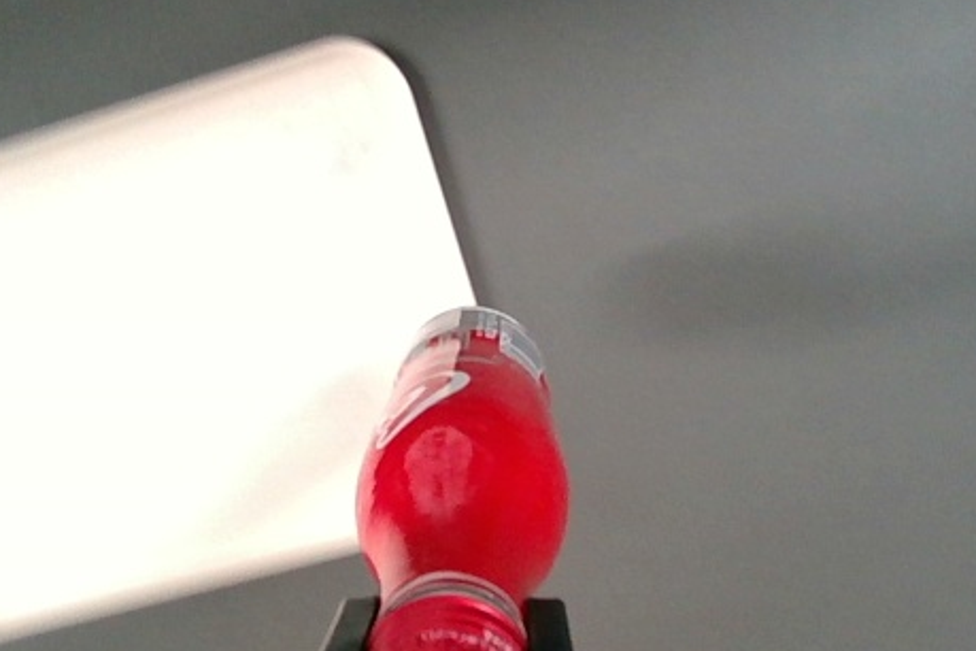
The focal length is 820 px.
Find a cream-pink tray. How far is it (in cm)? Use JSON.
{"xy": [81, 384], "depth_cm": 46.0}
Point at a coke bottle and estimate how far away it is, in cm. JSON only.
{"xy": [456, 492], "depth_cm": 16.8}
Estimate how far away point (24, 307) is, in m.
0.446
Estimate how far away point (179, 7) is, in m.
0.401
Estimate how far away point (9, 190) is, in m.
0.428
